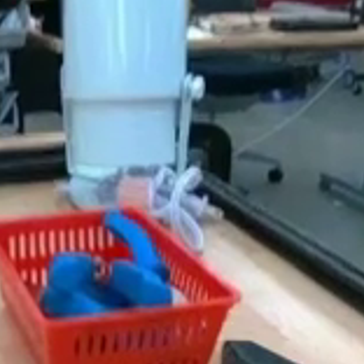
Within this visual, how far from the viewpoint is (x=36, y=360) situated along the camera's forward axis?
435 millimetres

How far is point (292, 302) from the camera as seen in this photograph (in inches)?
21.25

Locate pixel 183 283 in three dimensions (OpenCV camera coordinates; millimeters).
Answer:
(-1, 61, 462)

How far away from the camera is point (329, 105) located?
181.52 inches

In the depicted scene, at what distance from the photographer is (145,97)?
2.148ft

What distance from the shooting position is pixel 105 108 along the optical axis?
0.660 m

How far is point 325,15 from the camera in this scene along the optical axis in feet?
9.427

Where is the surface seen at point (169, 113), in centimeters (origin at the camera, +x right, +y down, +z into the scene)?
(-1.4, -5.9, 67.2)

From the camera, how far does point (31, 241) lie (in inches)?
19.93

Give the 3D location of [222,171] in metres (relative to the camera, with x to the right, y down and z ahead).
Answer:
(0.041, -0.010, 0.871)

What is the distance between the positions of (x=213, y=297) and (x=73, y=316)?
80 mm

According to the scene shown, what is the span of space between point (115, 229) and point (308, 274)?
16.2cm

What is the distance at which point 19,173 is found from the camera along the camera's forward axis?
75.7 cm

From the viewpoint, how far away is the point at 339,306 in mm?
538
